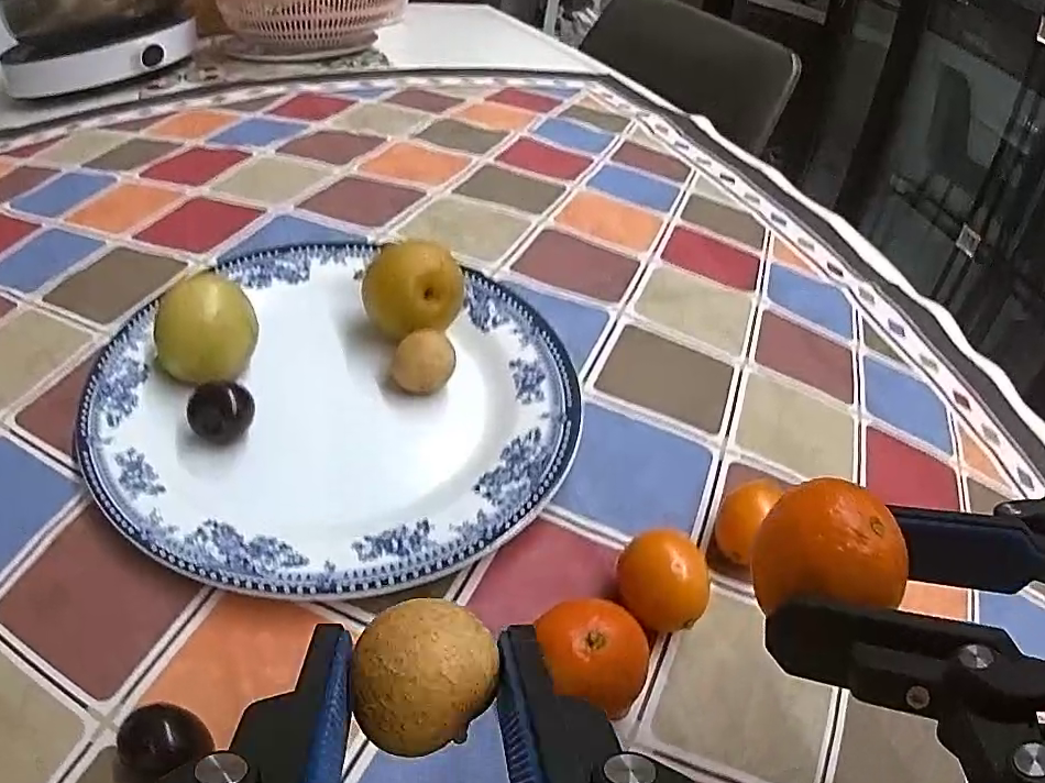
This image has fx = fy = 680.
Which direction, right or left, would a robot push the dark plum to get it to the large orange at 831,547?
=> Right.
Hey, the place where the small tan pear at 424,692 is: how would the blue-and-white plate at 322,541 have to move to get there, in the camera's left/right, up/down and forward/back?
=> Right: 0.036 m / down: 0.010 m / back: 0.135 m.
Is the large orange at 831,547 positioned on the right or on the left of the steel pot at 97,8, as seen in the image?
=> Right.
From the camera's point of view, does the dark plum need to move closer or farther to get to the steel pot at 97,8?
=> Farther.
